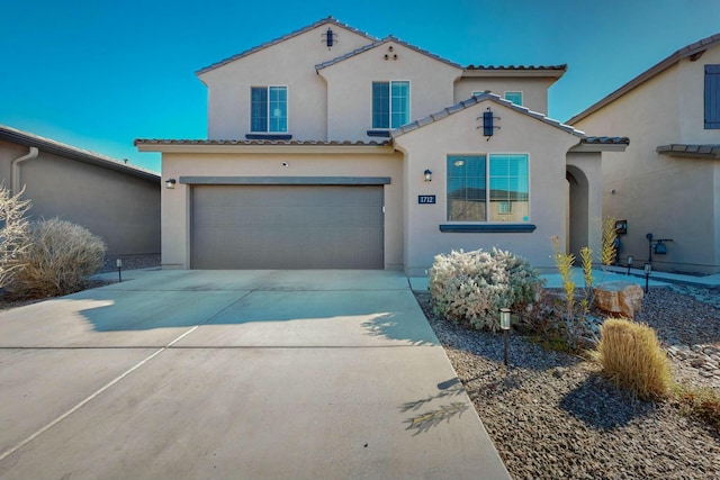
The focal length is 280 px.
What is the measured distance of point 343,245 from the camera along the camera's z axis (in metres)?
8.84

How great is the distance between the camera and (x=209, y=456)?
1.97 metres

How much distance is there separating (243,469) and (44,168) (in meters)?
12.9

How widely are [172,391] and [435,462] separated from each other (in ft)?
7.89

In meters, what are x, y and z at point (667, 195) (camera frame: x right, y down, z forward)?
(9.91, -1.45, 9.12)

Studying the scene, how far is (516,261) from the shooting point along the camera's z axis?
4688mm

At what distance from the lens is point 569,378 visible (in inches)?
114

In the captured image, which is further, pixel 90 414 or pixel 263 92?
pixel 263 92

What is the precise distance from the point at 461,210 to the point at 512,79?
22.7 ft

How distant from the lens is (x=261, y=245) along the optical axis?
352 inches

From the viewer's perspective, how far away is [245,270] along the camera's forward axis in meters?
8.79

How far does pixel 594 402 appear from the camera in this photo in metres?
2.51

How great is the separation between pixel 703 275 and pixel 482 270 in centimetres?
866

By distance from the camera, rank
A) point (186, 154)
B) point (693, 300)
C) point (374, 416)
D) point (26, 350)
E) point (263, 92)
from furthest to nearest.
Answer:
point (263, 92) → point (186, 154) → point (693, 300) → point (26, 350) → point (374, 416)

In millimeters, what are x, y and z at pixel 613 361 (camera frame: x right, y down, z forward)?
(2521, 1207, 2816)

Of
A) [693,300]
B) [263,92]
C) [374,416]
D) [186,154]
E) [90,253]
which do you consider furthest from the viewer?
[263,92]

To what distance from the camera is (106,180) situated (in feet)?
37.0

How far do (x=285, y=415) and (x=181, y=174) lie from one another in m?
8.63

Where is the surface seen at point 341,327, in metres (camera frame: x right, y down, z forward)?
(-0.27, 1.30, 4.20)

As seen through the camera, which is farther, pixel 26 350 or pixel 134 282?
pixel 134 282

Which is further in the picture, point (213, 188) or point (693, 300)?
point (213, 188)

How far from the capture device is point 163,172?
8.64 metres

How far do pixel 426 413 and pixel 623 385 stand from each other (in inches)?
77.9
